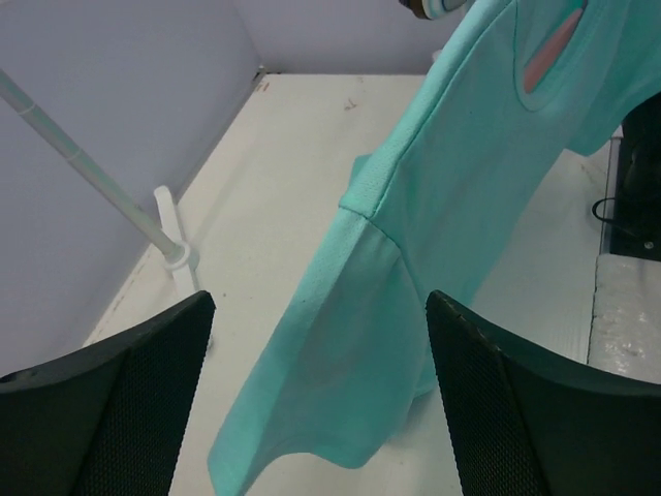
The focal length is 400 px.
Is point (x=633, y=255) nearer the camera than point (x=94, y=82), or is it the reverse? Point (x=633, y=255)
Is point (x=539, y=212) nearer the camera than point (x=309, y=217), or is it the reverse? Point (x=539, y=212)
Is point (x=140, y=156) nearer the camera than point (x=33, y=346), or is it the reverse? Point (x=33, y=346)
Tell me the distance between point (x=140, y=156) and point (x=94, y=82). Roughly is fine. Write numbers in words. One hundred forty-one millimetres
